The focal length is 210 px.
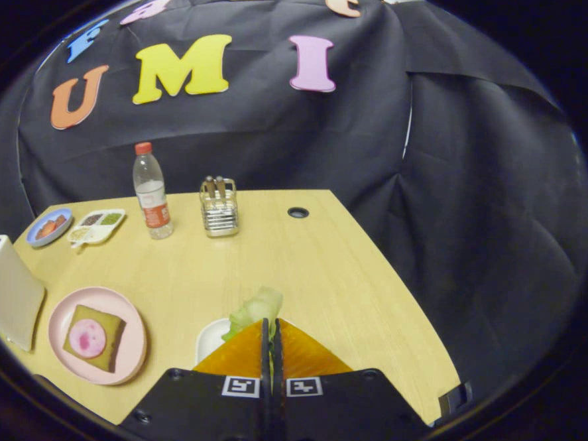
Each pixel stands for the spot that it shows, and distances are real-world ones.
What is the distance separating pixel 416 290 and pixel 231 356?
32.43 inches

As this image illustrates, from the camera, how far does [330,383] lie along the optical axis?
5.9 centimetres

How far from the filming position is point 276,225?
487 mm

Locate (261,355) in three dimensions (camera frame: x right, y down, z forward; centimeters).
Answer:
(-1.5, 7.9, 8.7)

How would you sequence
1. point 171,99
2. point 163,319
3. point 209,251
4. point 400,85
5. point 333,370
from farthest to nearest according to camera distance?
point 400,85
point 171,99
point 209,251
point 163,319
point 333,370

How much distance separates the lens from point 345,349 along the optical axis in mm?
233

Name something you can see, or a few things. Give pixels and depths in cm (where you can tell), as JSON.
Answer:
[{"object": "bottle", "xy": [152, 195], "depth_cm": 35.2}, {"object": "toaster", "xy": [7, 292]}, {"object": "white tray", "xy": [211, 338], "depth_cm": 22.4}, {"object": "pink plate", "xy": [128, 355], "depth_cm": 15.8}, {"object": "leafy greens", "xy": [256, 309]}, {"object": "rack", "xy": [219, 209], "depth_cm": 41.6}]

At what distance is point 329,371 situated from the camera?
0.240ft

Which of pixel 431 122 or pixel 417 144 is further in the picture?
pixel 417 144

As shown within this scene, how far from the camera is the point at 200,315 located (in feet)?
0.847

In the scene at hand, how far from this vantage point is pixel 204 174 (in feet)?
2.340

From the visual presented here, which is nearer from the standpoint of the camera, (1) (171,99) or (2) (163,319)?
(2) (163,319)

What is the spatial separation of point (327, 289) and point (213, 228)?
0.262 m

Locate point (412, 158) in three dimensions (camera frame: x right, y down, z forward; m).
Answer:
(0.454, -0.273, 0.689)

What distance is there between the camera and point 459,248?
52.1 cm

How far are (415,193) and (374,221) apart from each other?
0.266 m

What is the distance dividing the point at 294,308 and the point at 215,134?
663mm

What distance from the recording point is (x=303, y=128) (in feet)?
2.343
